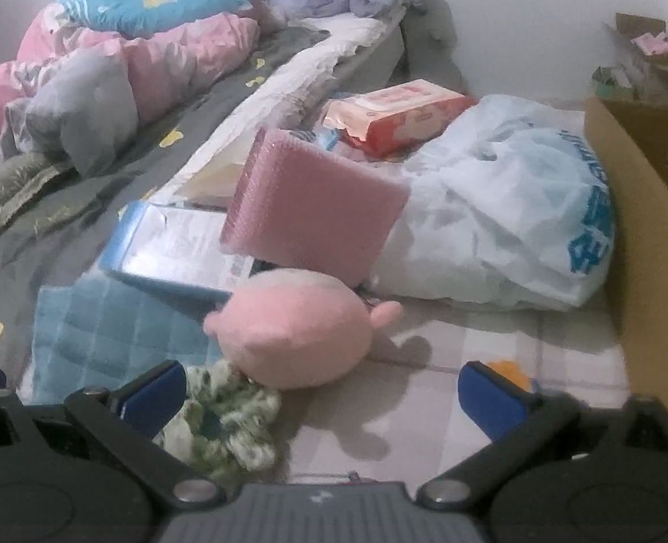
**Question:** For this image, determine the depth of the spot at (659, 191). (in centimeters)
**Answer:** 20.5 centimeters

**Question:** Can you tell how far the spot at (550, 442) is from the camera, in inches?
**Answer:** 2.8 inches

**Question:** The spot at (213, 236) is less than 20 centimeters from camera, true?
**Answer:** no

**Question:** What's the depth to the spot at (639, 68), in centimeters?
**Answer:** 129.1 centimeters

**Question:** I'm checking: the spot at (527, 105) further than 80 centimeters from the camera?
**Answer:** no

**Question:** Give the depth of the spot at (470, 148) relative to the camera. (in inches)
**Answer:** 12.1 inches

